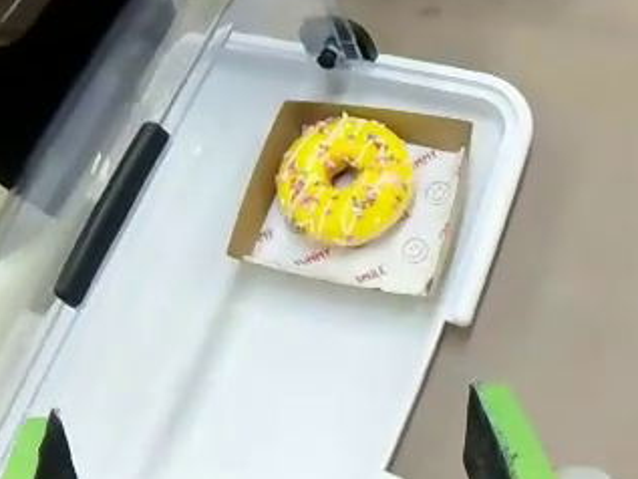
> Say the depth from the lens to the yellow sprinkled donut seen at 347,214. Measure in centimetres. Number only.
47.2
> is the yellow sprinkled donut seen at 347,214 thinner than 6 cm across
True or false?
False.
